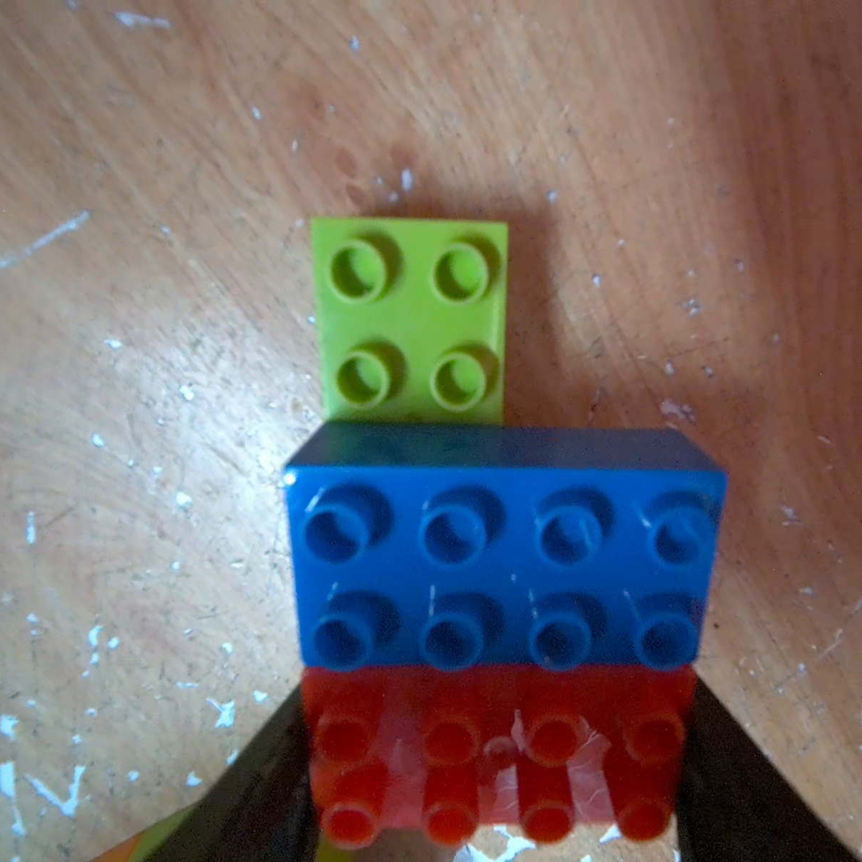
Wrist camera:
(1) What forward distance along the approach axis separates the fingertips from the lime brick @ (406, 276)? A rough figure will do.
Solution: Roughly 16 mm ahead of the tips.
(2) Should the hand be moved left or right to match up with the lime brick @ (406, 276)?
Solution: I'm going with left.
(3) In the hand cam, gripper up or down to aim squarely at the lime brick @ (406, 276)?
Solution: Up, in its own frame.
